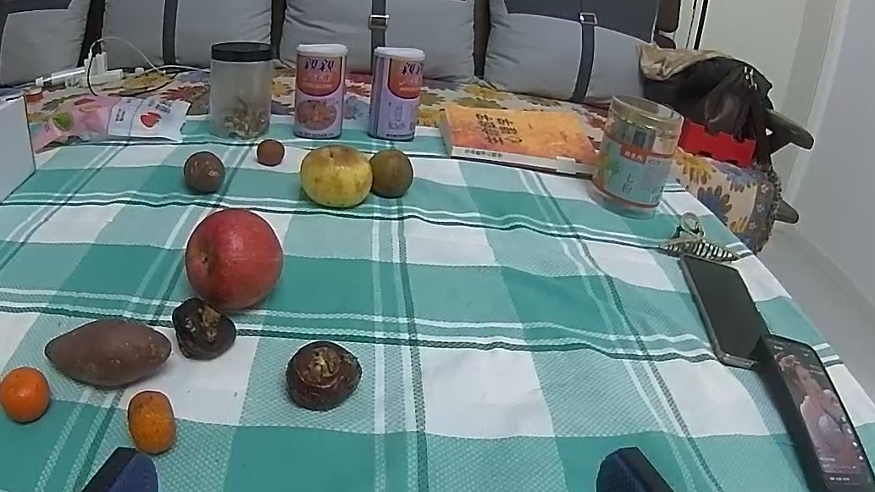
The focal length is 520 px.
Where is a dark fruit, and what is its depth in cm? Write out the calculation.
Pixel: (321, 374)
Edge pixels: (290, 361), (353, 392)
Size in the image = sqrt((353 - 290)**2 + (392 - 361)**2) = 70 px
True size ~ 3.8 cm
Depth = focal length * true size / size in the image = 520 * 3.8 / 70 = 28.2 cm
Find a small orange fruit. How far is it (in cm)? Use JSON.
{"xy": [24, 393], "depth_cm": 24.3}
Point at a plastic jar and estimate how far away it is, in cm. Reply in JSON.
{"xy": [240, 69], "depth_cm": 59.1}
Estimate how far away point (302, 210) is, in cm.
48.5
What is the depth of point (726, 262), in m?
0.469
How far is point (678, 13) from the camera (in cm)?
138.0
